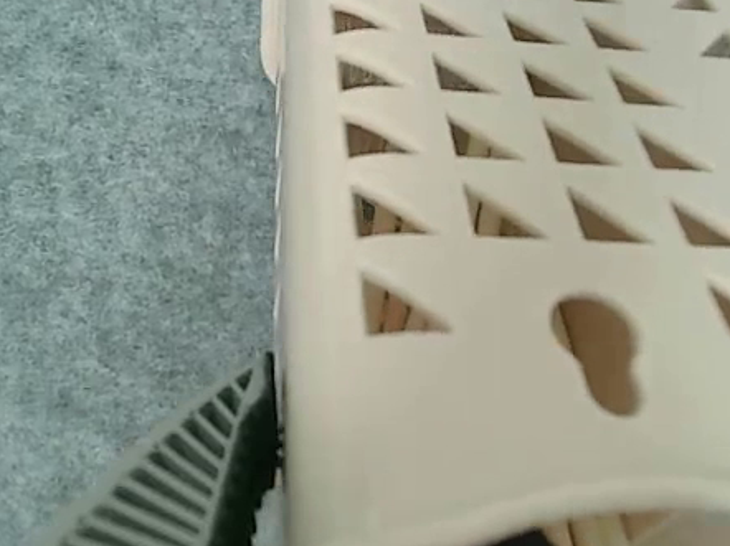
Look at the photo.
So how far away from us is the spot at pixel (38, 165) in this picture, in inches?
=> The spot at pixel (38, 165) sits about 8.6 in away.
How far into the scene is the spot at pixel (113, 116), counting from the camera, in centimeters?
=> 22.1 cm, roughly.
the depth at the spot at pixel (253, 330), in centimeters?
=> Somewhere near 22.6 cm.
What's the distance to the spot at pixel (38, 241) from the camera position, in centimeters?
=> The depth is 21.8 cm.
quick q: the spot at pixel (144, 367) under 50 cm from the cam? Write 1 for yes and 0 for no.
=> 1
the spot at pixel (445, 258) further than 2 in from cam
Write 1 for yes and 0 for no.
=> 1
